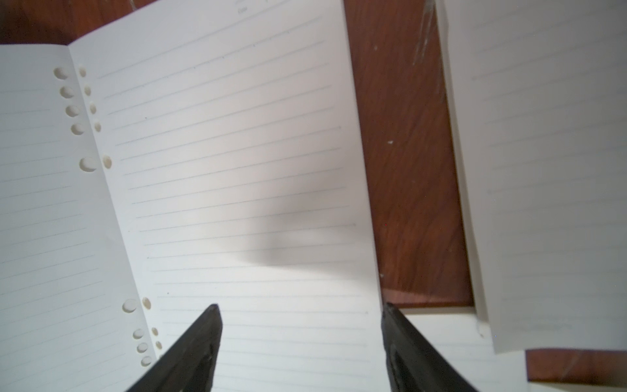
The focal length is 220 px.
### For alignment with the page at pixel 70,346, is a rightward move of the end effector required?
No.

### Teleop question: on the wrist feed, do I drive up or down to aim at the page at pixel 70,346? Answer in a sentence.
From the wrist cam's viewpoint, getting the tool on the page at pixel 70,346 means going down.

